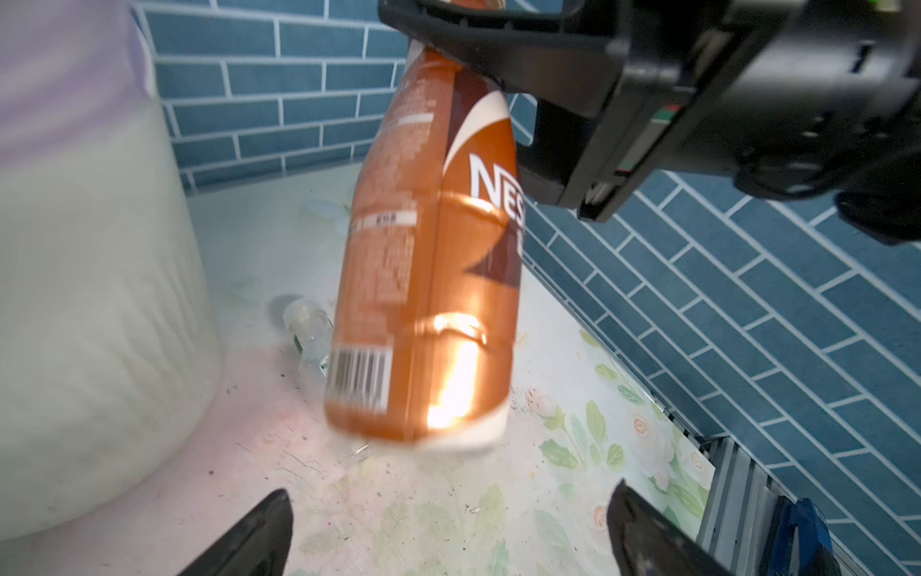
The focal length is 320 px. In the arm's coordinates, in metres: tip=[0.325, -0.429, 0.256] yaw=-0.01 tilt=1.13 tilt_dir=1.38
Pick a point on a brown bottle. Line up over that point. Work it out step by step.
Brown bottle: pixel (428, 279)
Going straight down, the gripper lands at: (345, 548)
Gap right in the image: about -0.018 m, ignoring height (the point only appears right of the landing spot because of the viewpoint)
Gap up in the image: about 0.044 m
Image right, in the arm's axes = (cos(yaw), sin(yaw)) = (cos(-0.01), sin(-0.01)) = (1.000, -0.010)
Image up, in the arm's axes = (-sin(yaw), cos(yaw)) = (0.010, 1.000)
Move = gap right * image right + gap up * image up = -0.018 * (1.000, -0.010) + 0.044 * (0.010, 1.000) = (-0.018, 0.044) m
Goal = tip + move = (0.325, -0.429) + (-0.018, 0.044) = (0.307, -0.385) m
Distance to move = sqrt((-0.018)^2 + 0.044^2) = 0.048 m
Lined up already (within 0.02 m)? 0.048 >= 0.02, so no
